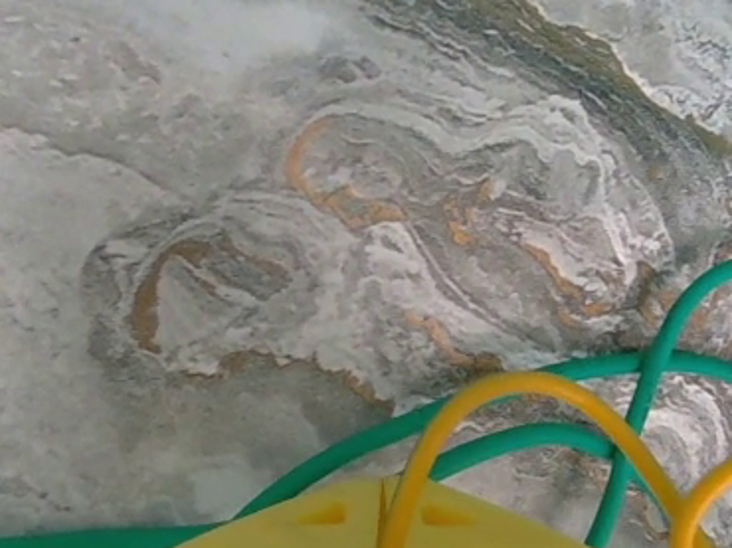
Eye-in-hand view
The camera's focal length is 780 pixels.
**Question:** Pixel (200, 343) and pixel (594, 260): distance (centimeters)? Number only.
**Answer:** 5.7

**Question:** I'm checking: pixel (503, 169) further than 20 centimeters from the camera? (yes/no)
**Answer:** no

**Question:** I'm wondering how far pixel (651, 38) is from pixel (707, 200). [centimeters] Number only.
**Answer:** 2.6

**Question:** Checking: how far is pixel (707, 200) from my camera right now (centimeters)? Number only.
**Answer:** 11.7

**Question:** Pixel (503, 169) is how far from pixel (454, 402) (centimeters)? Number only.
**Answer:** 3.3

**Question:** camera to pixel (200, 343) distance pls
[centimeters] Number only.
**Answer:** 9.8

**Question:** What's the camera's distance to pixel (651, 38) (centimeters)? Number only.
**Answer:** 11.2

